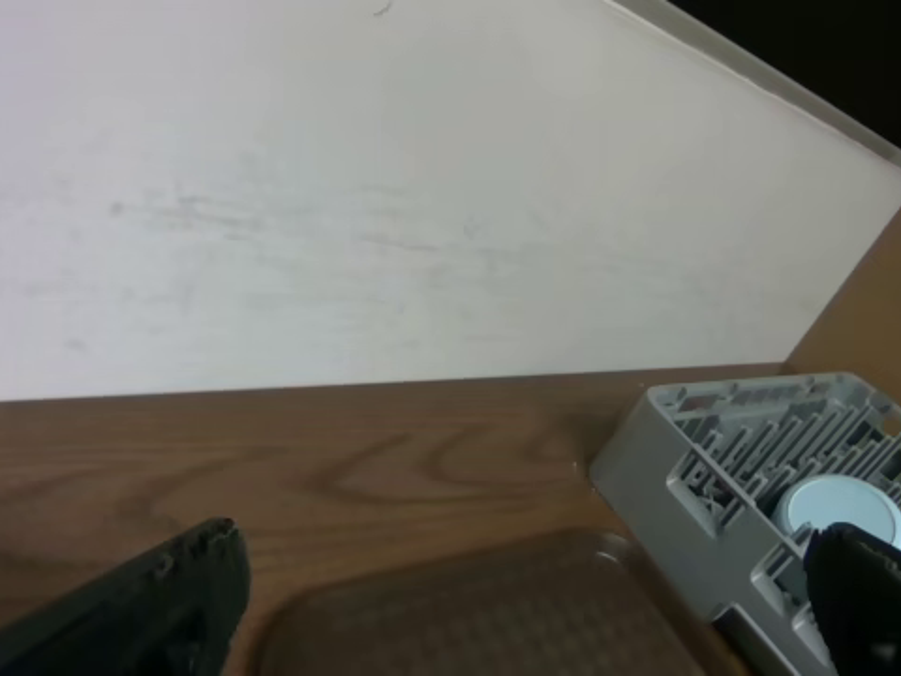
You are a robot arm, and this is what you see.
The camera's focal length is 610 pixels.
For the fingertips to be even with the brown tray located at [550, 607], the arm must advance 23.0 cm.
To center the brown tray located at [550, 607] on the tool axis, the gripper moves 1.6 cm right and 28.6 cm down.
